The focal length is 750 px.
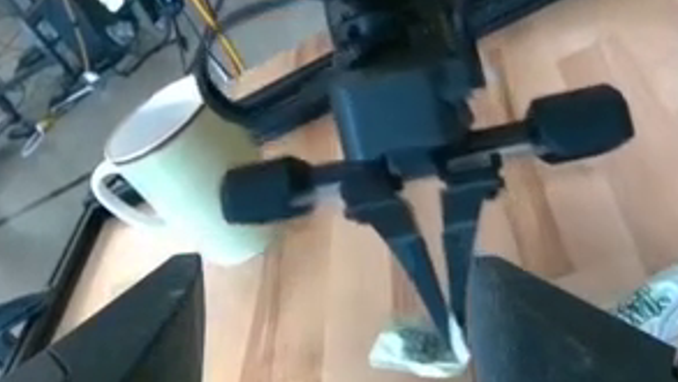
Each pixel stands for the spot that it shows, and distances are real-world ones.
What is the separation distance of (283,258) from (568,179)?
196 millimetres

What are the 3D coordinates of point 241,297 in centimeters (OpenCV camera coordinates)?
(-6.8, 7.2, 51.1)

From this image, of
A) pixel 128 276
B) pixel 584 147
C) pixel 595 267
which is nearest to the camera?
pixel 584 147

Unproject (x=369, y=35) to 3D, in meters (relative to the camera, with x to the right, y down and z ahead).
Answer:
(0.012, -0.069, 0.332)

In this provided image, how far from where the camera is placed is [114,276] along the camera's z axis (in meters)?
0.624

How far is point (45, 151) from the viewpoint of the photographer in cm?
376.7

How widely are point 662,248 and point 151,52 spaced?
3.960 meters

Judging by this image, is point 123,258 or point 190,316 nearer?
point 190,316

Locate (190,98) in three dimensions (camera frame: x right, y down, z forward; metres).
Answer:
(-0.103, -0.064, 0.507)

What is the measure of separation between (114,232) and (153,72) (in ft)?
10.571

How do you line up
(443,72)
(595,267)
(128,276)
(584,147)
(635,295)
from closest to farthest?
(443,72)
(584,147)
(635,295)
(595,267)
(128,276)

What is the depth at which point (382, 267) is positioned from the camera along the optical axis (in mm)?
458

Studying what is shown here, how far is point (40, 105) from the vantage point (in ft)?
13.689

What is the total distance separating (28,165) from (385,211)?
3.773 m

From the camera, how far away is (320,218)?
1.743 ft

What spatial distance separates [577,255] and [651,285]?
0.147 feet

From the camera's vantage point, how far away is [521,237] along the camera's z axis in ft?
1.366

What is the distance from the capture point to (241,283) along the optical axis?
52.3 centimetres

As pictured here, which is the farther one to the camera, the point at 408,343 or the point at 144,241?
the point at 144,241

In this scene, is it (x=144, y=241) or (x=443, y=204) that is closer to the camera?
(x=443, y=204)

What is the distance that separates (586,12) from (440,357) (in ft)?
0.985

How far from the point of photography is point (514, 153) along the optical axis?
0.345 metres

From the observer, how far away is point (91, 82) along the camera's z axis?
13.822 ft
